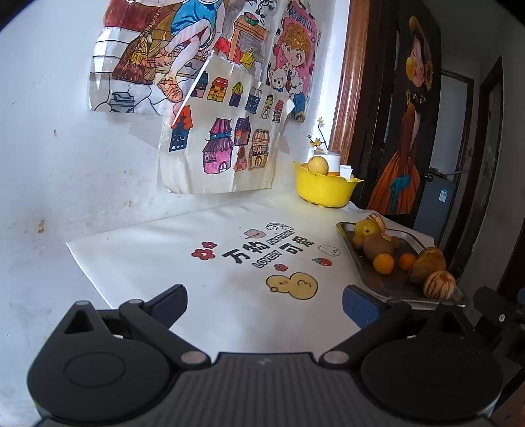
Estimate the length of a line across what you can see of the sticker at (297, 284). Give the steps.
True size ≈ 6.4 cm
Edges: (267, 277), (317, 290)
Size in pixels = √((317 - 267)² + (290 - 277)²) = 52 px
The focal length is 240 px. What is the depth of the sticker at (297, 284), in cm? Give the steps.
Depth = focal length · true size / size in pixels = 240 · 6.4 / 52 = 29.5 cm
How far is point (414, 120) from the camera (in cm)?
106.6
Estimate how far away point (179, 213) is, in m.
0.440
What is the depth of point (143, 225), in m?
0.358
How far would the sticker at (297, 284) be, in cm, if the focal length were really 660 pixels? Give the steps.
Depth = focal length · true size / size in pixels = 660 · 6.4 / 52 = 81.2 cm
